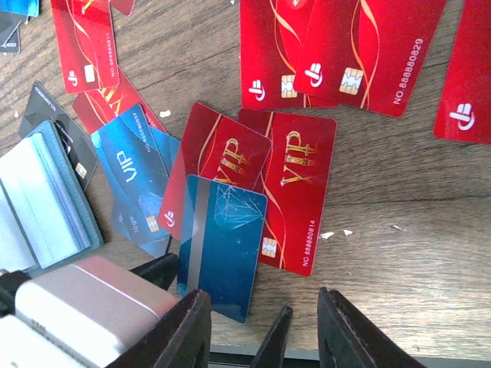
Query: quick one: in the image, would the black card at (42,107) go down or up to get to the blue credit card at (224,215)?
Options: up | down
Result: down
Query: Without moving the gripper, would the black card at (42,107) need to be moved left to get in line with it?
Options: Yes | No
Result: No
Query: If the goal is alignment with the blue credit card at (224,215), is the correct sideways move for the gripper right or left?
Options: right | left
Result: left
Query: Is it true that advancing the gripper 14 cm would make its fingertips undershoot the black card at (42,107)?
Options: No | Yes
Result: Yes
